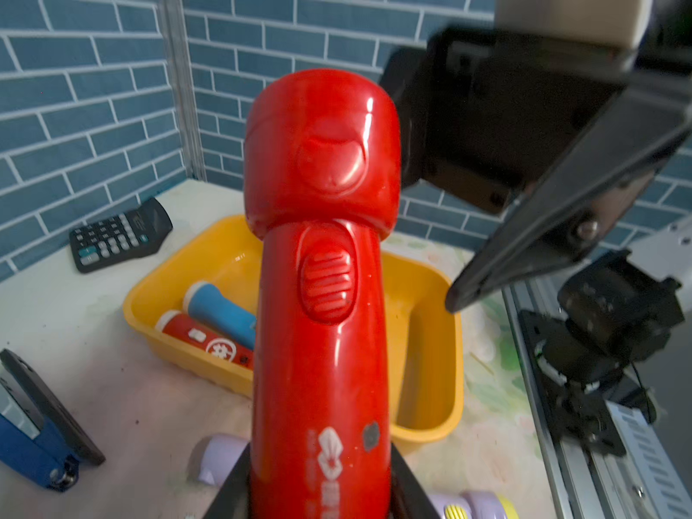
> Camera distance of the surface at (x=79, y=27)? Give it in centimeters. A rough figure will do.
41
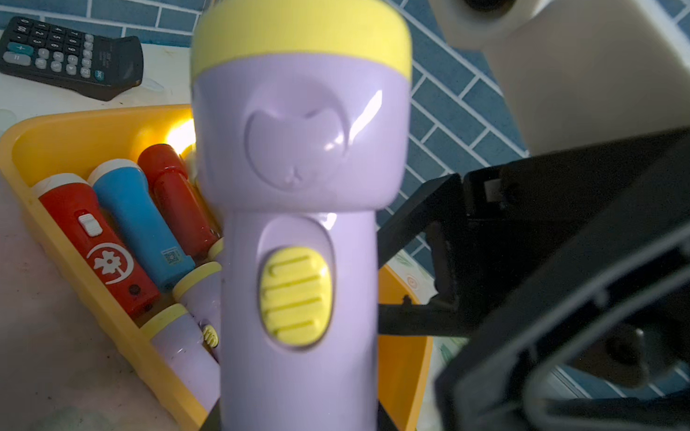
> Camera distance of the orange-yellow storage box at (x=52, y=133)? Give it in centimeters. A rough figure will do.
21
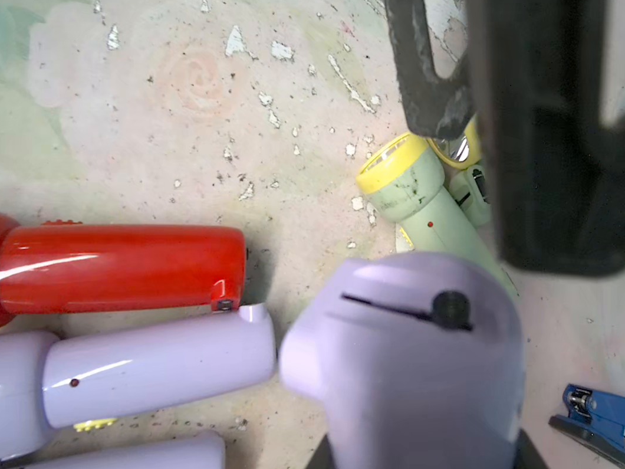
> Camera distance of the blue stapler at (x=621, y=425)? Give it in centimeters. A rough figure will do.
26
